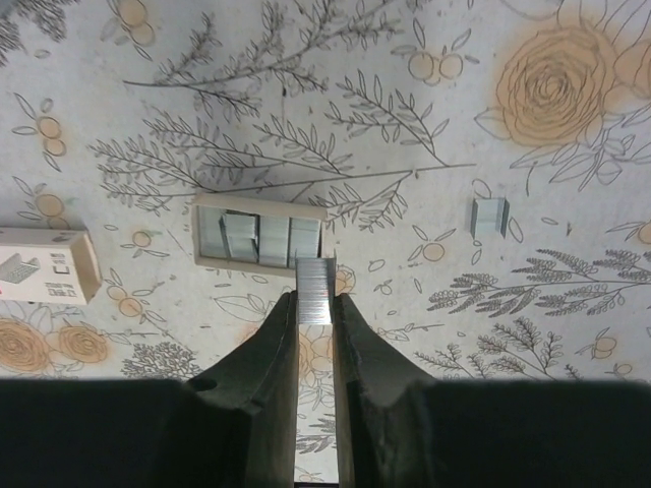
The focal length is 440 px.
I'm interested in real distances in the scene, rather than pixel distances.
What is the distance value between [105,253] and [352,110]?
0.436 ft

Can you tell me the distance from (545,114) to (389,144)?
58 mm

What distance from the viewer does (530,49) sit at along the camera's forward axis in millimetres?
154

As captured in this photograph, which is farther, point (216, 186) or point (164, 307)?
point (164, 307)

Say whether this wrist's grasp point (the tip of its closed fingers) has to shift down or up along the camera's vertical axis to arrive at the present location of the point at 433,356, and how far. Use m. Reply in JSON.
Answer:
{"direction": "down", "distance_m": 0.037}

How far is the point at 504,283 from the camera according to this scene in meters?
0.199

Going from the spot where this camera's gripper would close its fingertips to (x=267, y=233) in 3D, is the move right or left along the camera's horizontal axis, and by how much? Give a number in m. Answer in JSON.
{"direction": "left", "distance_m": 0.022}

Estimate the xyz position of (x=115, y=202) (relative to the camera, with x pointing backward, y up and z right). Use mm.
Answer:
(-193, 18, -93)

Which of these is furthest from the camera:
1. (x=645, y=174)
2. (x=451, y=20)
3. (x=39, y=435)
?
(x=645, y=174)

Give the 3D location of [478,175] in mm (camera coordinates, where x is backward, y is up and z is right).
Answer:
(-176, 27, 61)

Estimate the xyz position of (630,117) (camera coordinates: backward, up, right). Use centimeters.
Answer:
(-16.2, 4.7, 11.2)

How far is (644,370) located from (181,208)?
236 millimetres

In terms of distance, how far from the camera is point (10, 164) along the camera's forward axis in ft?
0.616

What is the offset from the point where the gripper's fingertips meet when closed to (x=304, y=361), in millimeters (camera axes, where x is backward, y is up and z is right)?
(-81, -42, -8)

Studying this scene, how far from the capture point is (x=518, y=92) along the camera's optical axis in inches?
6.32

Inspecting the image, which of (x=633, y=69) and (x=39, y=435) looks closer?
(x=39, y=435)

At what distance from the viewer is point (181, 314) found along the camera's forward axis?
22.1cm

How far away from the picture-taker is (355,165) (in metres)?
0.178

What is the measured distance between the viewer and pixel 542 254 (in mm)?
191

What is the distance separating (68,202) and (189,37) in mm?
94

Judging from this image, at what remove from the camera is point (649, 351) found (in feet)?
0.693

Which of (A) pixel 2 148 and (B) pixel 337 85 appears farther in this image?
(A) pixel 2 148

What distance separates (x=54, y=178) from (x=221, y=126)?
8.1 cm

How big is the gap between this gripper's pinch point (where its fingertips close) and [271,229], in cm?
4.9

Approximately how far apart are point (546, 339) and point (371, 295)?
8.8 centimetres

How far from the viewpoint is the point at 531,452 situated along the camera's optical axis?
0.098ft

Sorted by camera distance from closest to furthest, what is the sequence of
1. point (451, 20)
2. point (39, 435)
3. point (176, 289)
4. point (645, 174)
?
1. point (39, 435)
2. point (451, 20)
3. point (645, 174)
4. point (176, 289)
